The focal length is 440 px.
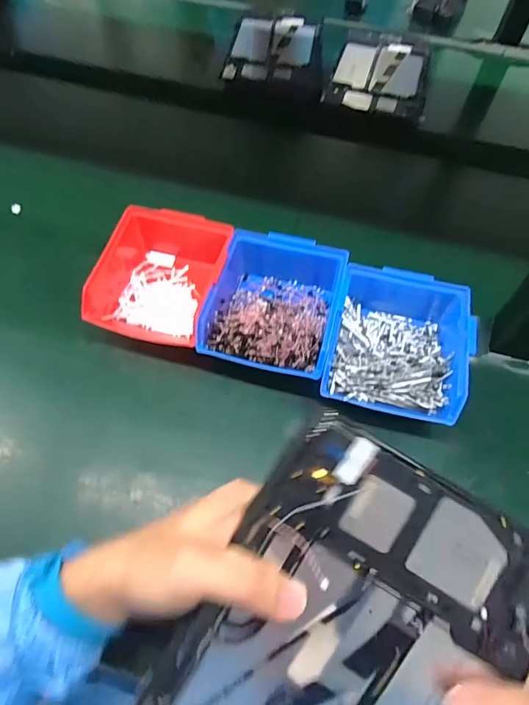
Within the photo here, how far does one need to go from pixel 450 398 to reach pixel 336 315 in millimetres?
126

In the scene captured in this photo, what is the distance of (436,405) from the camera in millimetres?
395

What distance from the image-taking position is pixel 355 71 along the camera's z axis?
716mm

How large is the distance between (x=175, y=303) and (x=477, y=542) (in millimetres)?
360

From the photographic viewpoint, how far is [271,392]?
1.418 ft

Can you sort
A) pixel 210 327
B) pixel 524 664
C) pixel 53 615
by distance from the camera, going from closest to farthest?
pixel 524 664
pixel 53 615
pixel 210 327

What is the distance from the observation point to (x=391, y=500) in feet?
0.740

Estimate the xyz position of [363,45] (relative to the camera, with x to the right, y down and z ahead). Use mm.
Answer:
(175, -544, 778)

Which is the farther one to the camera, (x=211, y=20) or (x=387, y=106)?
(x=211, y=20)

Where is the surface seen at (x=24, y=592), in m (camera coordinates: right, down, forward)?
(-0.139, 0.139, 0.254)

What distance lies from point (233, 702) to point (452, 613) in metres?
0.119

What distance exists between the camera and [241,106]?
75.1cm

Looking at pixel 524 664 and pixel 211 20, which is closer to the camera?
pixel 524 664

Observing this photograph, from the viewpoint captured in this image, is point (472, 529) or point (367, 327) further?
point (367, 327)

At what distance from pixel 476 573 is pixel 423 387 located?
207 mm

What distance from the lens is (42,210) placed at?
57.5 centimetres

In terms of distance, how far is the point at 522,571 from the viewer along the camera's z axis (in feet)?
0.711

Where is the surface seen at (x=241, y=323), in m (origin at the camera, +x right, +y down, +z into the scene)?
(-0.023, -0.028, 0.428)

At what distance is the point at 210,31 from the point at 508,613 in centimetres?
125.8

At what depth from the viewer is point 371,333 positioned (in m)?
0.462

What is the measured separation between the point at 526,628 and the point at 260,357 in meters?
0.272

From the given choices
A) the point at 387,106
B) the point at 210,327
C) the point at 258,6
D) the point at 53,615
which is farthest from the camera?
the point at 258,6

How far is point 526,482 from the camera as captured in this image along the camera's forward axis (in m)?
0.406
